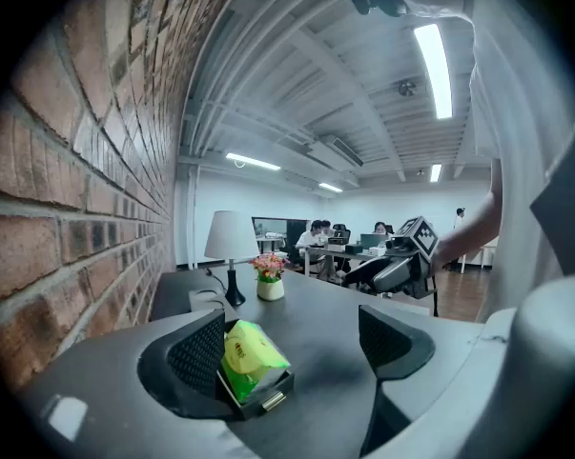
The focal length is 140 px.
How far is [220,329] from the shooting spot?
70mm

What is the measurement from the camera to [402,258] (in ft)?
0.717

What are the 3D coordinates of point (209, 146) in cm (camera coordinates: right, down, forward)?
(-185.9, -199.3, 292.1)

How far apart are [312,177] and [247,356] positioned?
4459 mm

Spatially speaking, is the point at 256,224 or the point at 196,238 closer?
the point at 196,238

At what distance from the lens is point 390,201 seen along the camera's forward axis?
3826mm

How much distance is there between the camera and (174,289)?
577 mm

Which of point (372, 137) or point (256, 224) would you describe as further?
point (256, 224)

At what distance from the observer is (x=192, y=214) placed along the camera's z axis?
3.112m

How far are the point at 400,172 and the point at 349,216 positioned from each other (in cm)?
218.4

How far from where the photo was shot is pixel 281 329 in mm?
390

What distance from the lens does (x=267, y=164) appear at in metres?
2.914

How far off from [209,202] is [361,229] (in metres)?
4.687

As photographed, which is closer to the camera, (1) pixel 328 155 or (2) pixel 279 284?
(2) pixel 279 284

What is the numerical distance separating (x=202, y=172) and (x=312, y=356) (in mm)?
4167

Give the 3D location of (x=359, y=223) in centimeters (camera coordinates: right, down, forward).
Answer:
(242.1, -21.7, 456.4)

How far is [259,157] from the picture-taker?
327.1 centimetres
